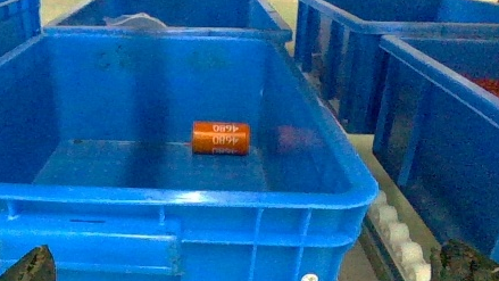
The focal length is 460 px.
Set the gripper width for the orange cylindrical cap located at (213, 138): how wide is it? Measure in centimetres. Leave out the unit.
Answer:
4.3
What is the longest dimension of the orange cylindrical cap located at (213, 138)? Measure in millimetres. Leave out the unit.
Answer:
78
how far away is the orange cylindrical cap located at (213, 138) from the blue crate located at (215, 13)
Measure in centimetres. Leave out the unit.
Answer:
48.5
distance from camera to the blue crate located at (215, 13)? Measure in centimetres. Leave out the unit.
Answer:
99.3
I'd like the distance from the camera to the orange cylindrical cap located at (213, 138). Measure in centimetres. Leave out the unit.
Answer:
62.2
